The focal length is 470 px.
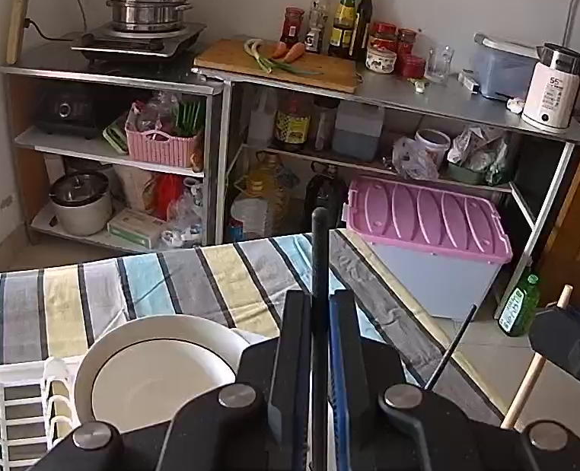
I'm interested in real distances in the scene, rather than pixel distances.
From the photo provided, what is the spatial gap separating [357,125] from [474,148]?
0.42 m

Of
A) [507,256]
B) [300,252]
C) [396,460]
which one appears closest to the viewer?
[396,460]

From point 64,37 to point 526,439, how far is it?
1766 millimetres

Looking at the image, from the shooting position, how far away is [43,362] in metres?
0.41

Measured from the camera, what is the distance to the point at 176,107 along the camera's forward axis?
51.28 inches

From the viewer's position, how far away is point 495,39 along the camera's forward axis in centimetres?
127.6

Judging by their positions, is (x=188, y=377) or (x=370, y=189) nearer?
(x=188, y=377)

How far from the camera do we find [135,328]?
1.245ft

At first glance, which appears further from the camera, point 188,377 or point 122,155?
point 122,155

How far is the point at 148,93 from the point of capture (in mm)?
1367

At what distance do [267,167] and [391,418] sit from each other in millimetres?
1613

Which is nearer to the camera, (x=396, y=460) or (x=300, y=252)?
(x=396, y=460)

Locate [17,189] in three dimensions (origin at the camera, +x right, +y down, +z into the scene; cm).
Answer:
(-97.5, -13.9, 146.5)

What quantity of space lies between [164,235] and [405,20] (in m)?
1.11

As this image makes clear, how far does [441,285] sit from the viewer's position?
1.43m

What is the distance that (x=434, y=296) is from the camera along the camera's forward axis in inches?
57.62

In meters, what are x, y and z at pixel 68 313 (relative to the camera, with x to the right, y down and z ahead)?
(-0.246, 0.092, 0.475)

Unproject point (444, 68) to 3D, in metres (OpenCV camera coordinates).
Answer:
(0.523, -0.558, 1.449)

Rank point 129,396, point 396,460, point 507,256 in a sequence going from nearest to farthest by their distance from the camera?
point 396,460
point 129,396
point 507,256

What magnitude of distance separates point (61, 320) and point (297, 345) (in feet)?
1.48

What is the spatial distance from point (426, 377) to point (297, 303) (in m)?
0.41

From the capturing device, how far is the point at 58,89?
1.36 m

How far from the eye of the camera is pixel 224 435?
0.251 ft
